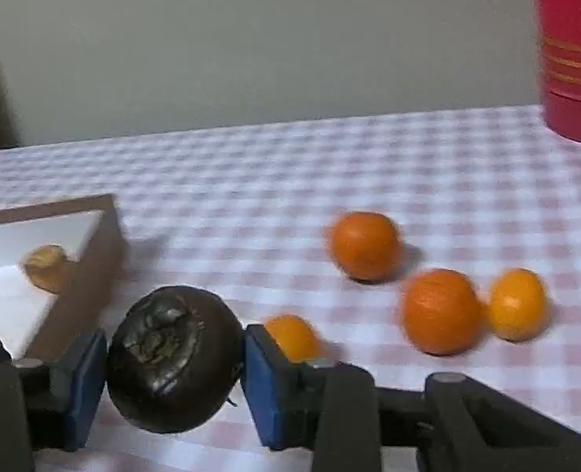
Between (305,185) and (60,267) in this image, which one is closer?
(60,267)

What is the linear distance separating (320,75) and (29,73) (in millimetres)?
396

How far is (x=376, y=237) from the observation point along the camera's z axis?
0.31 meters

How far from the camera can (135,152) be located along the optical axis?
0.60 m

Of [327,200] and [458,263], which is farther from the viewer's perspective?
[327,200]

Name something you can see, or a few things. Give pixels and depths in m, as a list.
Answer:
- wrinkled dark fruit (175, 357): 0.130 m
- checked cloth (346, 326): 0.295 m

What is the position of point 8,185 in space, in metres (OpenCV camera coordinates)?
(-0.304, -0.054, 0.584)

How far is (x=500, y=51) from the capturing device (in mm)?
543

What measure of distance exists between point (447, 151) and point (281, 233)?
0.17 m

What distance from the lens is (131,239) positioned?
419 mm

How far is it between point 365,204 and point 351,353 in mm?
159

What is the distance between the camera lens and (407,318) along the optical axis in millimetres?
259

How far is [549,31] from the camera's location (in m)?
0.43

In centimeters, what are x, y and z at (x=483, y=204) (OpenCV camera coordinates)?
(13.0, -1.9, 37.9)

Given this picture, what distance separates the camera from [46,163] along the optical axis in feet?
2.06

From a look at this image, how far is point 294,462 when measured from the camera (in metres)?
0.22

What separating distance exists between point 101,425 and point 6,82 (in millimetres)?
647

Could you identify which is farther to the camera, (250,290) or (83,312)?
(250,290)
